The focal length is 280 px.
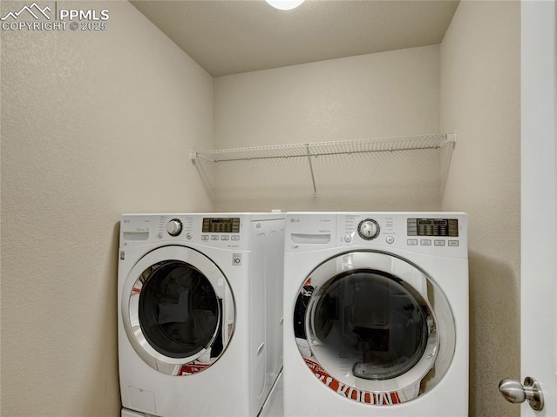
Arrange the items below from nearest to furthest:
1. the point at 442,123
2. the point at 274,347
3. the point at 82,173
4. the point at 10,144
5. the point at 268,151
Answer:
the point at 10,144
the point at 82,173
the point at 274,347
the point at 442,123
the point at 268,151

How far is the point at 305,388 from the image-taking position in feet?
3.88

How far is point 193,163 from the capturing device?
216 centimetres

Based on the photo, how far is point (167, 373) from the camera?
1.32 m

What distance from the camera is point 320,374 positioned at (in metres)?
1.17

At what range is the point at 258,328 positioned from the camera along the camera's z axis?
52.8 inches

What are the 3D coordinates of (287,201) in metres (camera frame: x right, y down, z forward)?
(0.07, -0.06, 2.27)

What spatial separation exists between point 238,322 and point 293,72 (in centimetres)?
192

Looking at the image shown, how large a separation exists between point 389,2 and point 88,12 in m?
1.55

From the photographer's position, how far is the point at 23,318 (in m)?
1.05

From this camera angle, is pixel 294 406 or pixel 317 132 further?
pixel 317 132

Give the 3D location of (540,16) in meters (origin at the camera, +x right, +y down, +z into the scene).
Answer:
(0.49, -0.36, 0.53)

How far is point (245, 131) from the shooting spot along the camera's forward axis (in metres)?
2.37

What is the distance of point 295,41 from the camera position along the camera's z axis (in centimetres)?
193

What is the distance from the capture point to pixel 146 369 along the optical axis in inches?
53.4

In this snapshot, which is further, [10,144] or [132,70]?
[132,70]

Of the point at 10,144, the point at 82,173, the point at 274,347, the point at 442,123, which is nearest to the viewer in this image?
the point at 10,144

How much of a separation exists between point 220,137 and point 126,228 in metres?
1.28

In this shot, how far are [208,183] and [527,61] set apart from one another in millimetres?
2115

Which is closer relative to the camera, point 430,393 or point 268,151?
point 430,393

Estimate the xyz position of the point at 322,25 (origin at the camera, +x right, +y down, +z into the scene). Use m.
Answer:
(0.27, -1.15, 1.77)

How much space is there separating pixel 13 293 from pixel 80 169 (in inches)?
21.9

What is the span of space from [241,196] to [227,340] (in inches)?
52.7
